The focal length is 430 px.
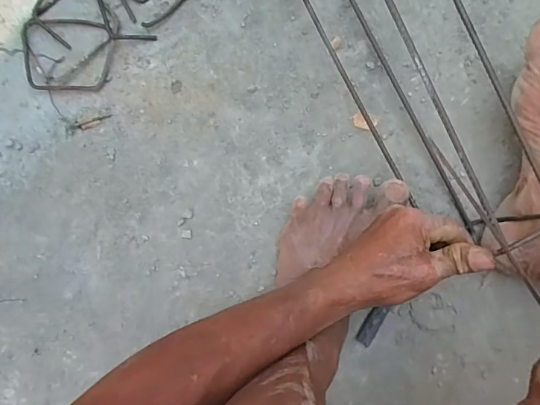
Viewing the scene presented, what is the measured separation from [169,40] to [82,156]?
15.9 cm

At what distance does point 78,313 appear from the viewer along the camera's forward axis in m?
0.483

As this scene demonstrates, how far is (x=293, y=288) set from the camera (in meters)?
0.332

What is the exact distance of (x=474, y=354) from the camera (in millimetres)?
445

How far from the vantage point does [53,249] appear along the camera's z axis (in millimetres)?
488

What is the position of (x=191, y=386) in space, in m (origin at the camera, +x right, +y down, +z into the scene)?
(-0.048, 0.112, 0.261)

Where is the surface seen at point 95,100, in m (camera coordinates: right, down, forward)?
(-0.191, -0.112, 0.472)

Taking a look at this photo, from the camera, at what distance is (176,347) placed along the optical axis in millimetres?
279

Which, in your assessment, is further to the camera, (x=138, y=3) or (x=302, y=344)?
(x=138, y=3)

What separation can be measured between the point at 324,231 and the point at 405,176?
103 mm

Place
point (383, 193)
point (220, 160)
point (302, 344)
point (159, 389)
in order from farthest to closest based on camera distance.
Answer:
1. point (220, 160)
2. point (383, 193)
3. point (302, 344)
4. point (159, 389)

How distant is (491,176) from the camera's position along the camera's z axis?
43.4 cm

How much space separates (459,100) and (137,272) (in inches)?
15.10

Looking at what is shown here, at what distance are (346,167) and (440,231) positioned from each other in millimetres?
137

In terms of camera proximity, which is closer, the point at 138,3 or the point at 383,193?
the point at 383,193

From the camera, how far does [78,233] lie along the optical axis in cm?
48.3

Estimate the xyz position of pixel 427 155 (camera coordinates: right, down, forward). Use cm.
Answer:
(16.1, -4.8, 43.7)

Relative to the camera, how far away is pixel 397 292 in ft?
1.082

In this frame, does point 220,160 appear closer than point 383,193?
No

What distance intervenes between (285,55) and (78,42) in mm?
228

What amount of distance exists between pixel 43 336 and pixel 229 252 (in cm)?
23.8

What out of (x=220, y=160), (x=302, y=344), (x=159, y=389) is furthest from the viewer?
(x=220, y=160)

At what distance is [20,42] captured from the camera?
0.481 metres
